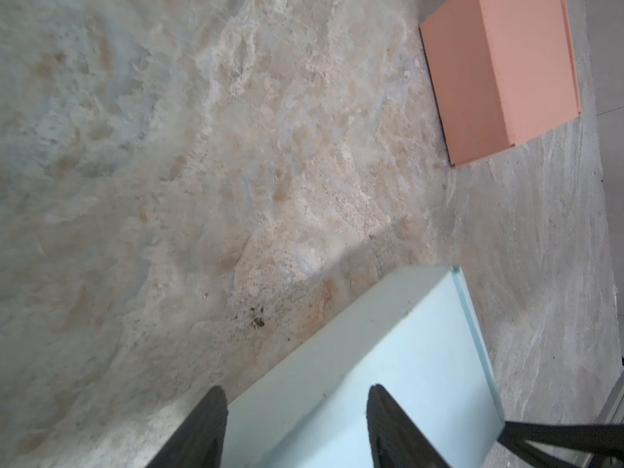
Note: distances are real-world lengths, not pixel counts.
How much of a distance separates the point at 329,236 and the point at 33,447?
0.148m

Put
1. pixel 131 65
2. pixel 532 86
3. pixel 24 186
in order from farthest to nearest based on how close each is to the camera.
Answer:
pixel 532 86 → pixel 131 65 → pixel 24 186

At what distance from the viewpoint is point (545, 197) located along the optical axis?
0.327m

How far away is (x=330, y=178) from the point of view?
0.526 feet

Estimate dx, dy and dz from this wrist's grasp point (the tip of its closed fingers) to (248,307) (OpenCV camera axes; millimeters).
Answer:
(-26, -21, 37)

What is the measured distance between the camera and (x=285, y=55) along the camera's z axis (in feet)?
0.488

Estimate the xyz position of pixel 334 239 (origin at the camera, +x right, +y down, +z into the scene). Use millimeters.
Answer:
(13, 4, 159)

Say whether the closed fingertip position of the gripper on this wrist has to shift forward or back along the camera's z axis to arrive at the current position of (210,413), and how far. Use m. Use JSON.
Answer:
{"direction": "back", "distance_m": 0.017}

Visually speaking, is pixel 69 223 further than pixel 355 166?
No

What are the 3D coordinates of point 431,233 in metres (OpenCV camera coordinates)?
(0.092, 0.001, 0.209)

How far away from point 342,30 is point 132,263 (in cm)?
17.5

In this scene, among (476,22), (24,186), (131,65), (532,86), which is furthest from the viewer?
(532,86)

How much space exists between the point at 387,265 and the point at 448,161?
107 mm

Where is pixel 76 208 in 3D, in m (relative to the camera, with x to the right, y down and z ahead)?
(-0.090, -0.009, 0.095)

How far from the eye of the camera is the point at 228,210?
4.96 inches

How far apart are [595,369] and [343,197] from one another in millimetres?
498

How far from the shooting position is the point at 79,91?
99 mm

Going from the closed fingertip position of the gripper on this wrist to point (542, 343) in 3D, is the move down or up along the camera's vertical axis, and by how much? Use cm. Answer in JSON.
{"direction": "down", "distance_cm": 6.1}

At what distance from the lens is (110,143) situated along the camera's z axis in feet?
0.337

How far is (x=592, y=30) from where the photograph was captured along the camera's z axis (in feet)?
1.563

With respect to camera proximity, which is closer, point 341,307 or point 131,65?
point 131,65

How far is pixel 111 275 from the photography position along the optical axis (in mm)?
99

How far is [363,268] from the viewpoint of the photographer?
6.69 inches

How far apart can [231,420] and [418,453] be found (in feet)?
0.268

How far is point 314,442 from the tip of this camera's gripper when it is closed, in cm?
2.3

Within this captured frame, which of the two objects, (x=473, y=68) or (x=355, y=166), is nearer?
(x=355, y=166)

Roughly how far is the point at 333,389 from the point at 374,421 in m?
0.026
